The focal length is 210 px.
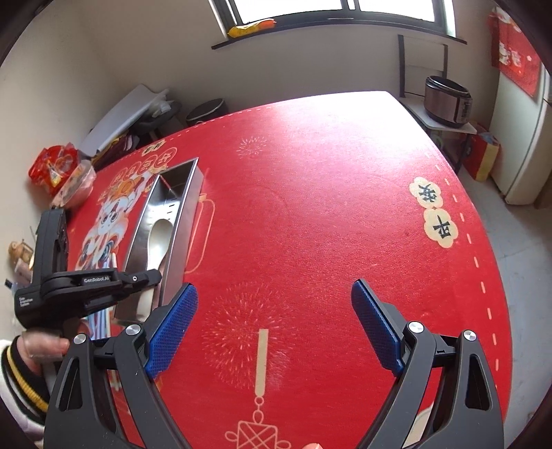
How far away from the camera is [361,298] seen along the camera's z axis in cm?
9.8

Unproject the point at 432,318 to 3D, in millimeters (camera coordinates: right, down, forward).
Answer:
(157, 87, 152)

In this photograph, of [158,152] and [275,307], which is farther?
[158,152]

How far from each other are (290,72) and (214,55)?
44.2 centimetres

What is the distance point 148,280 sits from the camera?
208mm

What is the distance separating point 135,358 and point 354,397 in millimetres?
180

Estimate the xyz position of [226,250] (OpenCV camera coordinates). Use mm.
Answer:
(-58, 27, 265)

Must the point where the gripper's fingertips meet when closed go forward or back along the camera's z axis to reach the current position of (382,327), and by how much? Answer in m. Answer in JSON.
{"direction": "back", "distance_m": 0.055}

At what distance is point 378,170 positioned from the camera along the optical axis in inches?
10.74

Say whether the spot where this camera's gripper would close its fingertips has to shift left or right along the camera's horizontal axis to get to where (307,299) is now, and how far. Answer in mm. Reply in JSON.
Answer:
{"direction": "right", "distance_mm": 34}

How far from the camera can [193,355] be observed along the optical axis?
19.6 centimetres

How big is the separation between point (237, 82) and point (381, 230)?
1204 millimetres

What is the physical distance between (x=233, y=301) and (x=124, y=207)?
38.4 centimetres

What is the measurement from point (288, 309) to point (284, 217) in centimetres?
11.6

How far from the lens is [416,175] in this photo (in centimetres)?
24.9

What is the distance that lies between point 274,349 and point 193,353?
9.4 centimetres

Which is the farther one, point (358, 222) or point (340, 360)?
point (358, 222)

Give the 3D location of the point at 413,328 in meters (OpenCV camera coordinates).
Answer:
(0.058, 0.040, 0.066)

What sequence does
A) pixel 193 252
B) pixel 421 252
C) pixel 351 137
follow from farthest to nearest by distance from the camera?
1. pixel 351 137
2. pixel 193 252
3. pixel 421 252

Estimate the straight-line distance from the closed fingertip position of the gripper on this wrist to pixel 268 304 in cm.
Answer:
9.2

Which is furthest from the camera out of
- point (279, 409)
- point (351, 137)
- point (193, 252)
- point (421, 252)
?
point (351, 137)

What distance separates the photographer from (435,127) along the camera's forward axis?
28.55 inches

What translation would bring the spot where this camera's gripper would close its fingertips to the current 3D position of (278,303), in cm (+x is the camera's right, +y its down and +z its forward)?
(0.6, 3.9, 8.0)

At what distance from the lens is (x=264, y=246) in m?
0.254

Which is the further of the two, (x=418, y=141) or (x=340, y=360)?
(x=418, y=141)

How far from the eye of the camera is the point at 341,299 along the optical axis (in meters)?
0.194

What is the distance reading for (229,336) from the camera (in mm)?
201
